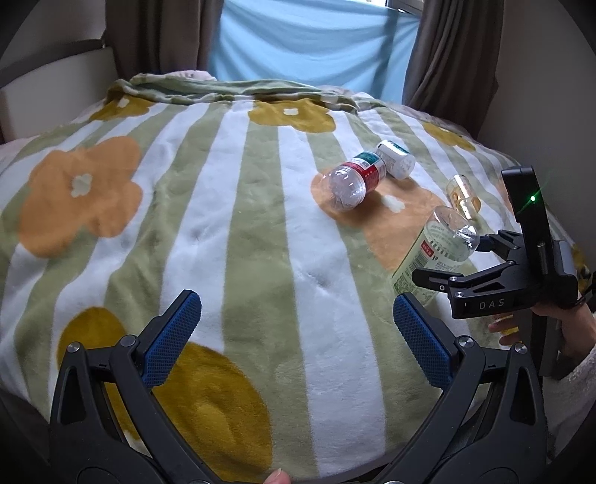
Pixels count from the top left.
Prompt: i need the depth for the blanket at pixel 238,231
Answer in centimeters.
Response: 27.9 centimeters

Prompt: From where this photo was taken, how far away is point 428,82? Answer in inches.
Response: 34.5 inches

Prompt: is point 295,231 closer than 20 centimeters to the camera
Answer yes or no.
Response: No

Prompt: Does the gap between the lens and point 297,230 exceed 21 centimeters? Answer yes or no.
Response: Yes

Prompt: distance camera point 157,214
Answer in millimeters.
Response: 271 millimeters

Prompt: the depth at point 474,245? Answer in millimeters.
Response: 174 millimeters

